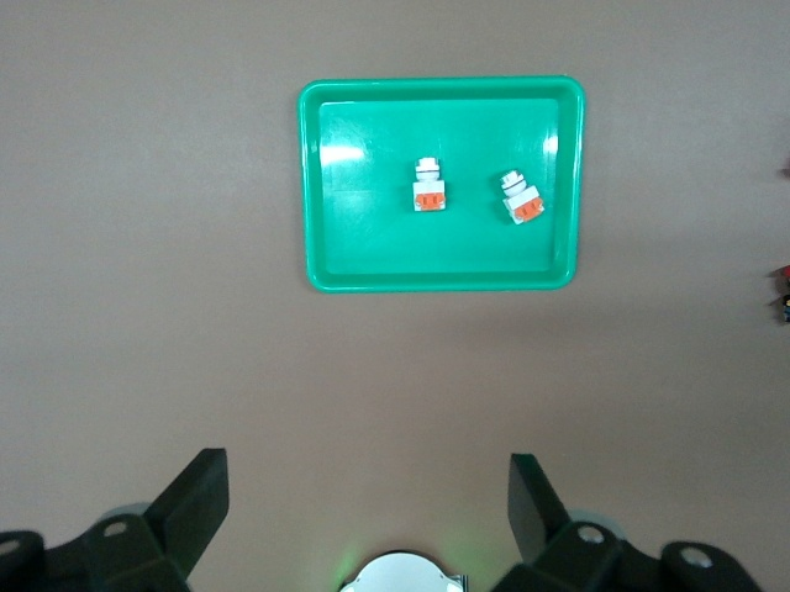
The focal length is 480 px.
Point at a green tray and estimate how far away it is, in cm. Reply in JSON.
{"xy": [369, 247], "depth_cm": 61.9}
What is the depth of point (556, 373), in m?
0.657
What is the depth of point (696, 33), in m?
0.562
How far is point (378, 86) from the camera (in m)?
0.555
